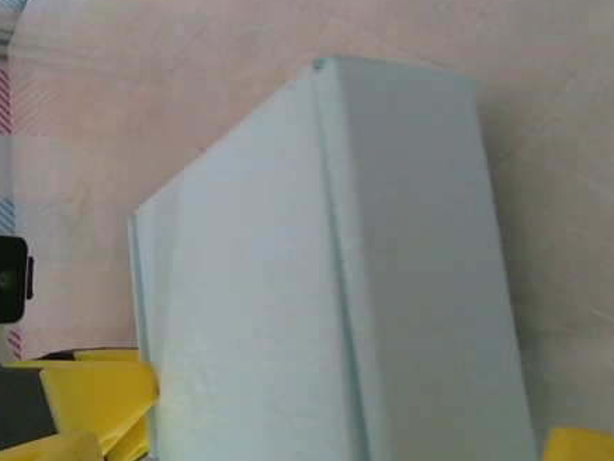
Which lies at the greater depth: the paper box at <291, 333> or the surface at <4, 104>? the surface at <4, 104>
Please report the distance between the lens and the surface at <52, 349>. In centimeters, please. 52.8 cm
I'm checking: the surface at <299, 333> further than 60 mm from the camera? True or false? true
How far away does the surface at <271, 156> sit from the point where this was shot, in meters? 0.125 m
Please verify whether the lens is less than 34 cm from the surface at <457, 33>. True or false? true
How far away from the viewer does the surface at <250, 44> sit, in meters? 0.233 m
